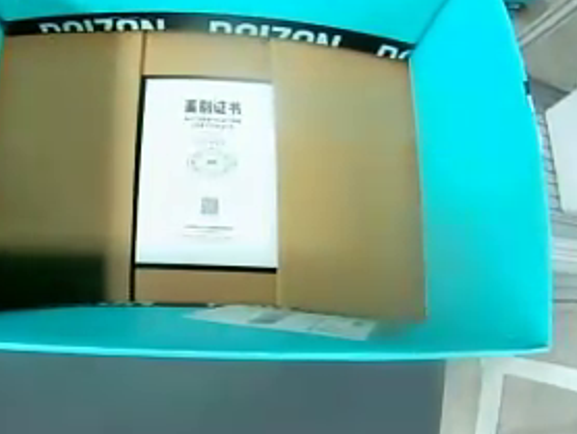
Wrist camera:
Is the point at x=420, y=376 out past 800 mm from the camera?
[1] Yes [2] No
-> [2] No
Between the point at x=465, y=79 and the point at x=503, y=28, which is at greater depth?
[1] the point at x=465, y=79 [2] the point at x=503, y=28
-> [1] the point at x=465, y=79
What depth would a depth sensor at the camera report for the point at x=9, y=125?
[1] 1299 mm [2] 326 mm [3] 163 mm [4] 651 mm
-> [2] 326 mm
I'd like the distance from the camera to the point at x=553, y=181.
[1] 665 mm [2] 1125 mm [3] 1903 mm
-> [1] 665 mm
